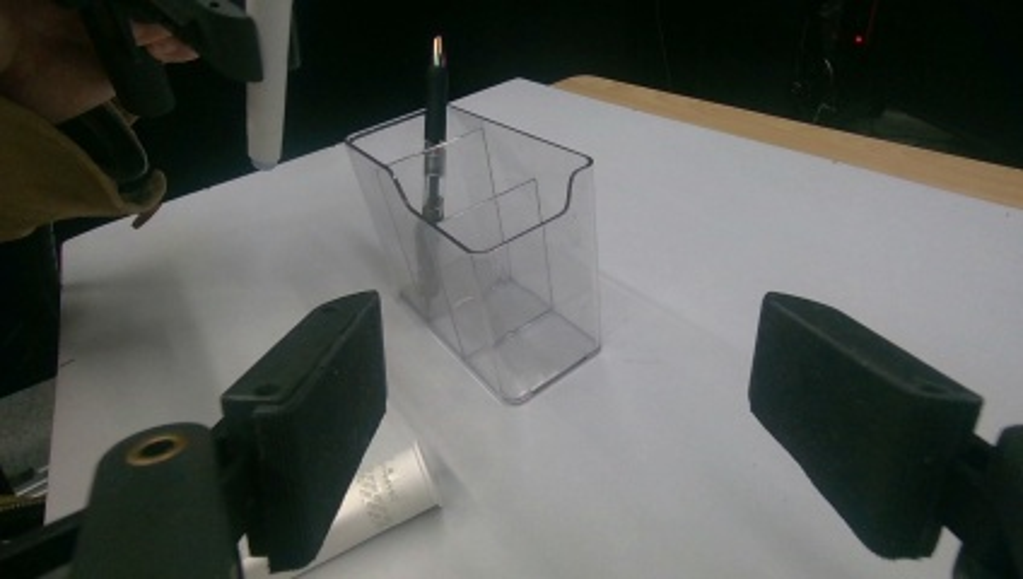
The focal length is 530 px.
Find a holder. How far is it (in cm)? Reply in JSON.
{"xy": [507, 264], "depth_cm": 19.9}
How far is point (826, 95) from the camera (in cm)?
174.1
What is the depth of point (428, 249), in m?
0.23
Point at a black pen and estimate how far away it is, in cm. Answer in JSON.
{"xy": [433, 119], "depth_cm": 28.1}
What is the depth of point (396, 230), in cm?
25.7
